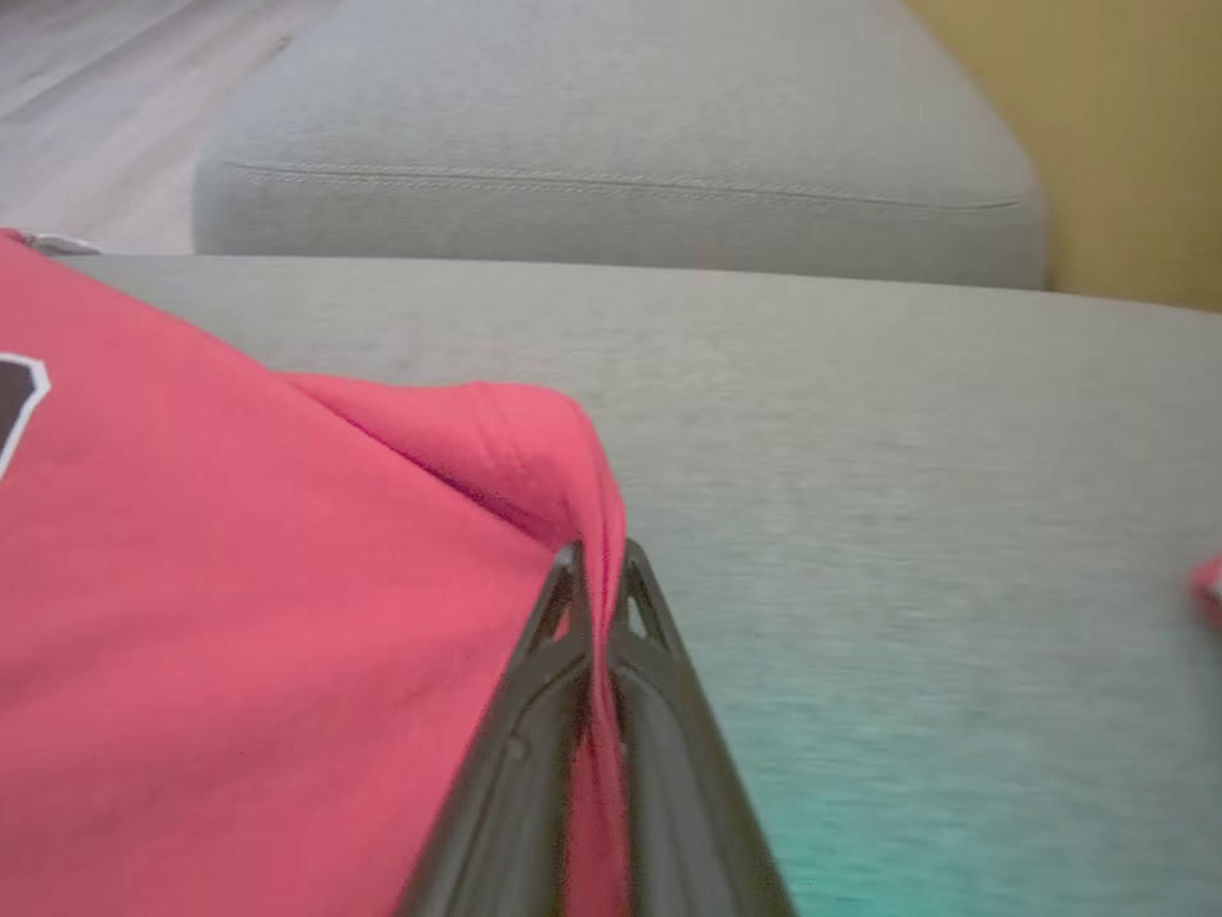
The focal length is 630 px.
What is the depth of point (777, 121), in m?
0.350
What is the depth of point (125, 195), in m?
1.006
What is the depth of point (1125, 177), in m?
0.362
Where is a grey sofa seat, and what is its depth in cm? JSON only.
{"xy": [741, 135], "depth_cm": 34.6}
